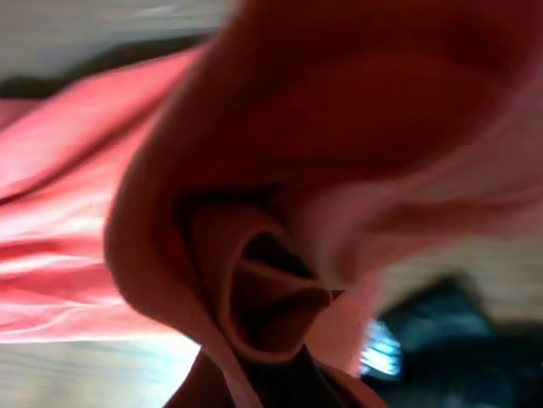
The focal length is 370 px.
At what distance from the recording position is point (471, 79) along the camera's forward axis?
0.520 feet

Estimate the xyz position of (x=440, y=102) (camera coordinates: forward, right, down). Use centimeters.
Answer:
(16.2, 7.3, -4.4)

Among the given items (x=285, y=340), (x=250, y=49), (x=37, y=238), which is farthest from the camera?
(x=37, y=238)

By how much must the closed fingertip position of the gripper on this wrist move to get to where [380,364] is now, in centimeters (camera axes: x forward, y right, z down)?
(13.3, 7.2, 6.3)

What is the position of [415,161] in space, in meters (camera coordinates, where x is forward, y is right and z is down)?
(0.169, 0.065, -0.019)

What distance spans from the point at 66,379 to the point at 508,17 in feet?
1.15

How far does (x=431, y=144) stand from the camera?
0.548ft

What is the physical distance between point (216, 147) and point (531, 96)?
136 millimetres

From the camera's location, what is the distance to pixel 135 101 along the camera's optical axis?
0.511ft

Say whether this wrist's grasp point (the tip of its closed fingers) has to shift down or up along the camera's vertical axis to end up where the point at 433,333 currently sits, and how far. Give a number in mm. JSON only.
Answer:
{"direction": "down", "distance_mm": 43}

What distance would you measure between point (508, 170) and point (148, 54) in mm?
173

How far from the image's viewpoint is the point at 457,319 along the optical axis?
217mm

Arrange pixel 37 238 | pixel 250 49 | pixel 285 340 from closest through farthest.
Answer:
pixel 285 340 → pixel 250 49 → pixel 37 238

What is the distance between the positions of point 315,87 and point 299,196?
4.8 centimetres

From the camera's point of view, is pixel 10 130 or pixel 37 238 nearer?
pixel 10 130

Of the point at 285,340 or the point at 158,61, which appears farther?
the point at 158,61

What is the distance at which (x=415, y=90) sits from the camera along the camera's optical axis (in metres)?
0.16

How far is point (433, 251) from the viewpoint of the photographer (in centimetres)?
20.5

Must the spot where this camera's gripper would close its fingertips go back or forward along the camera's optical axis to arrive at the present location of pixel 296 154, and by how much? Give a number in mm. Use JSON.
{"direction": "forward", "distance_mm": 73}

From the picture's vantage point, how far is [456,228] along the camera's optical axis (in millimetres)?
197

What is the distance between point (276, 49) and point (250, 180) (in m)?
0.06

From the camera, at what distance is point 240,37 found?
0.15 metres

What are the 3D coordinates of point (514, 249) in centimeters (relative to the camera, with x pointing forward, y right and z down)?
(20.4, 13.1, 2.5)

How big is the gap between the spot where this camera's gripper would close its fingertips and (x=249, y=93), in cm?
10.2

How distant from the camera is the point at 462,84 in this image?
159mm

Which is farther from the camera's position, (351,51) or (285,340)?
(351,51)

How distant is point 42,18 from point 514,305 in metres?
0.29
